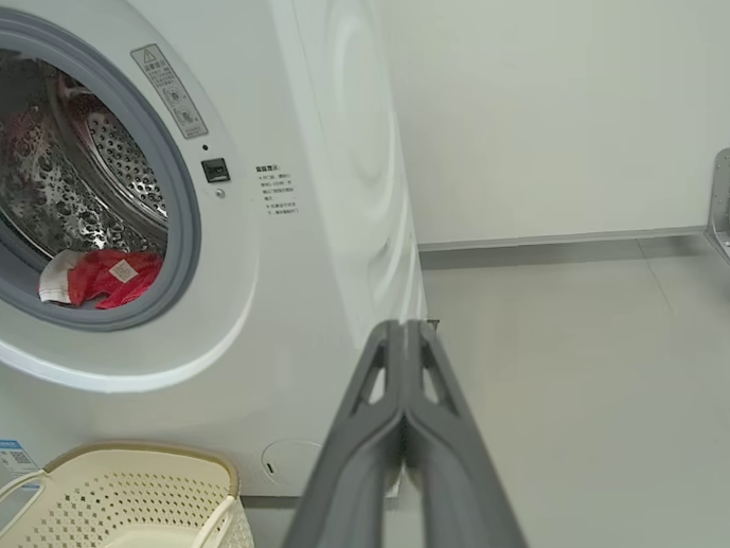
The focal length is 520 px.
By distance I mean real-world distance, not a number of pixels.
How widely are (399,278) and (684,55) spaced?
21.96 inches

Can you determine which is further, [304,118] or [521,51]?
[521,51]

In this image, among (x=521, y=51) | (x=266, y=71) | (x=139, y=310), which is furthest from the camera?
(x=521, y=51)

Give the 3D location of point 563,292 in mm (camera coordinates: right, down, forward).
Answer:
(383, 34, 997)

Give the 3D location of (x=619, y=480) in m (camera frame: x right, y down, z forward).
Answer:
(0.303, 0.246, 0.586)

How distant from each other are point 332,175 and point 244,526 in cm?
38.5

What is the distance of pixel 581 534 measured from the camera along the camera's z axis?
0.54 meters

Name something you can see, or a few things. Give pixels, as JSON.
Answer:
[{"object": "drum", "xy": [53, 174]}]

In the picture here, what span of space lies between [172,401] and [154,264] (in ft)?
0.60

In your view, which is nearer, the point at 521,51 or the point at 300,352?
the point at 300,352

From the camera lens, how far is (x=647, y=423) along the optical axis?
65.4cm

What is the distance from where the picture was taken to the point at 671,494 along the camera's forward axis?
0.55 m

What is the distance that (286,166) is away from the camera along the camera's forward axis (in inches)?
17.68

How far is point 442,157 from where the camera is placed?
3.151ft

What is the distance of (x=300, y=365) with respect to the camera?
1.764ft

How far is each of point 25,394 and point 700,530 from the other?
0.80 metres

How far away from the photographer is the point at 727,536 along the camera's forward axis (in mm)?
494

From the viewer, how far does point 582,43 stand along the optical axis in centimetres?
83.1
